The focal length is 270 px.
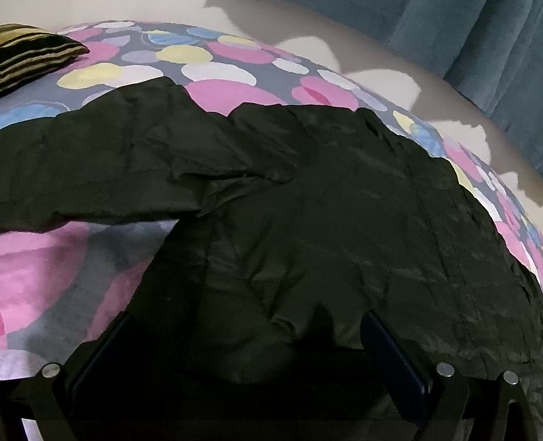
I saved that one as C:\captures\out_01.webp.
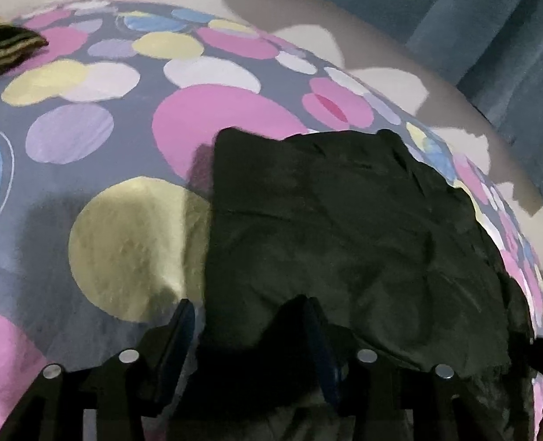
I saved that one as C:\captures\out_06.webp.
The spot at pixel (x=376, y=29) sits 537 mm from the camera.
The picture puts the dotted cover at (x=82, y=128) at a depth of 172 mm.
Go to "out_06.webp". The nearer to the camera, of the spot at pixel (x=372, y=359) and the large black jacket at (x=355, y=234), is the spot at pixel (x=372, y=359).
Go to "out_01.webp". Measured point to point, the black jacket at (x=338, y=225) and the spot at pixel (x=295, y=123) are 154 mm apart.
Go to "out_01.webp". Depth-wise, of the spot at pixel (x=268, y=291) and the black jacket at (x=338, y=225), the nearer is the spot at pixel (x=268, y=291).
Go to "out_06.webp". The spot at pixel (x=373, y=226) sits 205 mm from the camera.
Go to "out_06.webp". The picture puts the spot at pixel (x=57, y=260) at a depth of 113 mm.
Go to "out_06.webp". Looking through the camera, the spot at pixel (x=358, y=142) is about 274 mm away.
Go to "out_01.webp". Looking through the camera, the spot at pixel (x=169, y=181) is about 157 mm away.
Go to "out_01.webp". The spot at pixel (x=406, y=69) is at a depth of 666 mm.
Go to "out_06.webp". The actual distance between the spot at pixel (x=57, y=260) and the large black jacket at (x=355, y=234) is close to 192 mm.
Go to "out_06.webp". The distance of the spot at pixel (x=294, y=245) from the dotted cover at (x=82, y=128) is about 188 mm.
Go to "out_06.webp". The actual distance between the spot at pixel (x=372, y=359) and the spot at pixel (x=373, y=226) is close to 145 mm.
